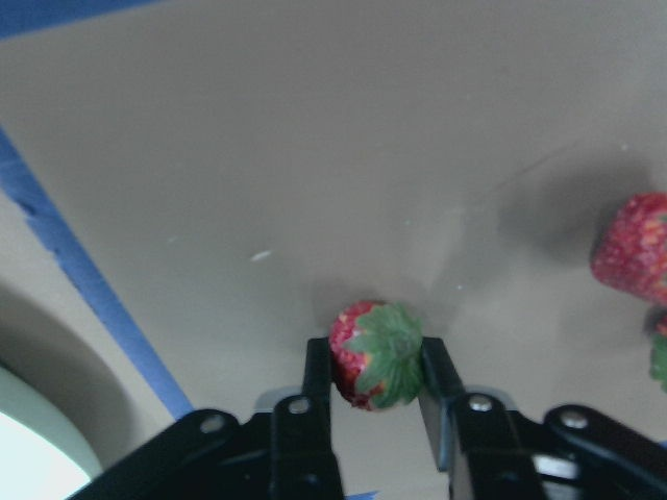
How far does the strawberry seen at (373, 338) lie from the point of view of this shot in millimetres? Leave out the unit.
138

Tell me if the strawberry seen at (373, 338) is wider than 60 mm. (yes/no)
No.

